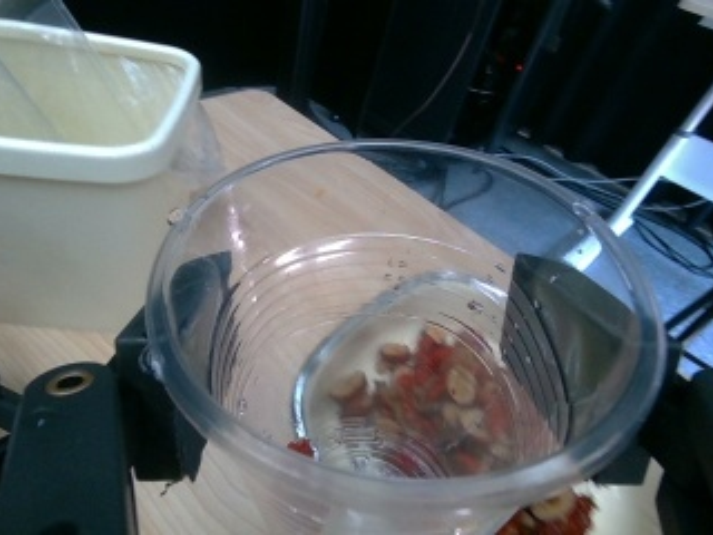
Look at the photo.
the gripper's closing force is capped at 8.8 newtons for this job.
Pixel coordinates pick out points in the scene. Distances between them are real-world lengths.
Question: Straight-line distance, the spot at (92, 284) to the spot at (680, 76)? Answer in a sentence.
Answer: The direct distance between the spot at (92, 284) and the spot at (680, 76) works out to 2012 mm.

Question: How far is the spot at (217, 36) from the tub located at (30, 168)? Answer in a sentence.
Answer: distance from the spot at (217, 36) to the tub located at (30, 168) is roughly 1295 mm

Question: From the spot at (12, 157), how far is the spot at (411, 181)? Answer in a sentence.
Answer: A string stretched from the spot at (12, 157) to the spot at (411, 181) would measure 197 mm.

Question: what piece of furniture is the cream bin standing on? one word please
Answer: table

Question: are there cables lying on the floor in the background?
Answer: yes, there are

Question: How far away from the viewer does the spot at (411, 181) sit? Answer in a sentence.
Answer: Along the camera's viewing axis, the spot at (411, 181) is 143 mm out.

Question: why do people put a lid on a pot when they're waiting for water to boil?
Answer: the lid keeps the heat in so the water boils faster.

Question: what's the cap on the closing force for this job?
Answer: the closing force is capped at 8.8 newtons.

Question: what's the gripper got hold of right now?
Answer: a clear plastic cup

